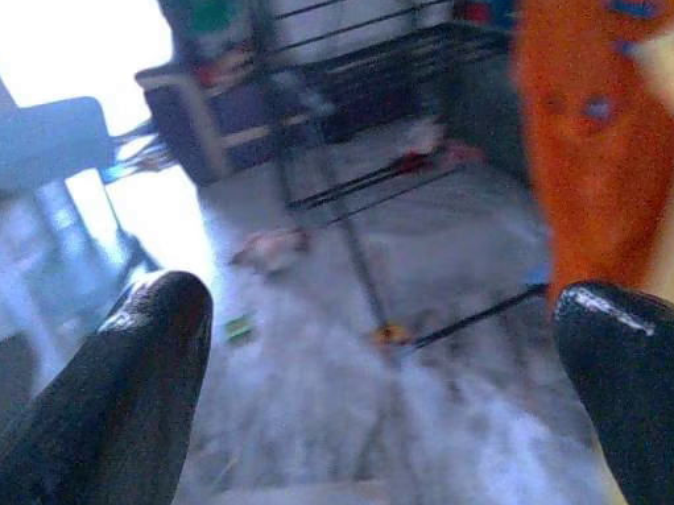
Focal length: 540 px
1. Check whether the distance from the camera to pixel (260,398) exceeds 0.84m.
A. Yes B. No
A
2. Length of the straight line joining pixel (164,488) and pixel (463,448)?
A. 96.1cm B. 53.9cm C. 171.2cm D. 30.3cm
A
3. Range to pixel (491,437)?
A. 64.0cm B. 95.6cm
B
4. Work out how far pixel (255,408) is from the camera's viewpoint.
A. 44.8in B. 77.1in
A
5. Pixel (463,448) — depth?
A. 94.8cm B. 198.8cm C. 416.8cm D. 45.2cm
A
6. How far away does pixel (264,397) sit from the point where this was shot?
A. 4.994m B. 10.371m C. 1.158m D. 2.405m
C
